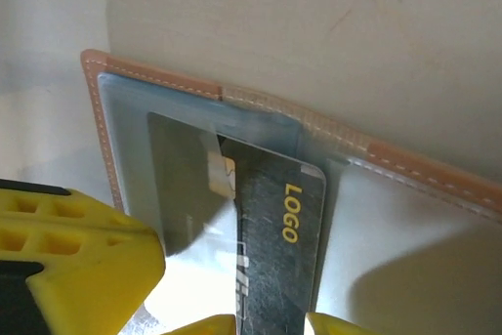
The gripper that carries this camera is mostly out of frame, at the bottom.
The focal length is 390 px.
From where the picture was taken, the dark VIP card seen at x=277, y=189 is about 9.3 cm away.
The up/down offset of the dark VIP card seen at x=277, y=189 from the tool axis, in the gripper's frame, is 3.2 cm up.
